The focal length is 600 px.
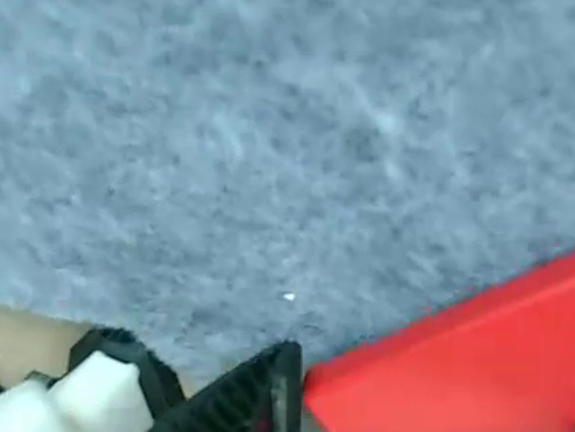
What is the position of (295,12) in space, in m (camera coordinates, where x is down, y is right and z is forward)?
(-0.031, 0.001, 0.095)

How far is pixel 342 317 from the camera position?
0.11 meters

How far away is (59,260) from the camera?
12.8cm

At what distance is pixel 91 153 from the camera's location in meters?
0.12

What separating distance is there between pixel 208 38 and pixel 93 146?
1.23 inches

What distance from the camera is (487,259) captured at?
10.0 centimetres

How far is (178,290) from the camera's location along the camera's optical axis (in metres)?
0.12

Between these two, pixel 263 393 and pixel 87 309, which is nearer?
pixel 263 393

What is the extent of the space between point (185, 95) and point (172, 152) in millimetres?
11

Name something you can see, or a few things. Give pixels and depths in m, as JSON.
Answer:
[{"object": "red triangle", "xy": [497, 381], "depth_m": 0.099}]

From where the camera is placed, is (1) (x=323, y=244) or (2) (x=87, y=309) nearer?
(1) (x=323, y=244)

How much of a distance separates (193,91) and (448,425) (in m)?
0.07

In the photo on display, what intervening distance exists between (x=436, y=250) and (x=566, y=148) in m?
0.03

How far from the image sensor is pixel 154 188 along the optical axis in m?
0.12

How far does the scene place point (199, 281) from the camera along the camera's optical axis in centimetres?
12.0

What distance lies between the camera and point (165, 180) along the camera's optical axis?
11.3cm

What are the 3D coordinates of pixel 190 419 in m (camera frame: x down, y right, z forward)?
(0.032, -0.015, 0.096)
